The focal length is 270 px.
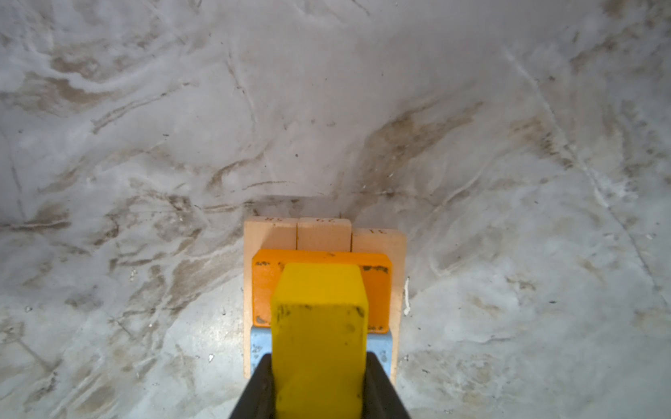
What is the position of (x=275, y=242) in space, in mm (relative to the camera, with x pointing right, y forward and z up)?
(-28, 123, -14)

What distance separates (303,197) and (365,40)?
7.3 centimetres

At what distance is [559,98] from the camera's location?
0.133 metres

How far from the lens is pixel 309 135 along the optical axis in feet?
0.431

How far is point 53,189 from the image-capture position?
0.130 m

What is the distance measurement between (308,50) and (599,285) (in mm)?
180

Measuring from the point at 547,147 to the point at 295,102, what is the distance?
12.1 centimetres

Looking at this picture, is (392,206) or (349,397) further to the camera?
(392,206)

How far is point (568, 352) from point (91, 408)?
0.267m

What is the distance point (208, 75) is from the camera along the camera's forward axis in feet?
0.414

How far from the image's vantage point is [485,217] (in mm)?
139

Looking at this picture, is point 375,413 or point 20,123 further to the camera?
point 20,123

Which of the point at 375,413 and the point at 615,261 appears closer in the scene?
the point at 375,413

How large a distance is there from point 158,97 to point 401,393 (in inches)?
7.51

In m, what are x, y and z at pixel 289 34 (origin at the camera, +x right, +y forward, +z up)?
(-0.022, 0.125, 0.075)

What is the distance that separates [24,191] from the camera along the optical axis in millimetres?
130

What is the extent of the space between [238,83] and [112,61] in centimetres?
6.1

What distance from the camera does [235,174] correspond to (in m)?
0.132

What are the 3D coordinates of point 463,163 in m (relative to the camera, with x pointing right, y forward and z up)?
(0.061, 0.135, 0.020)

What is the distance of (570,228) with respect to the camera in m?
0.141

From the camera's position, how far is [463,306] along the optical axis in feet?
0.476
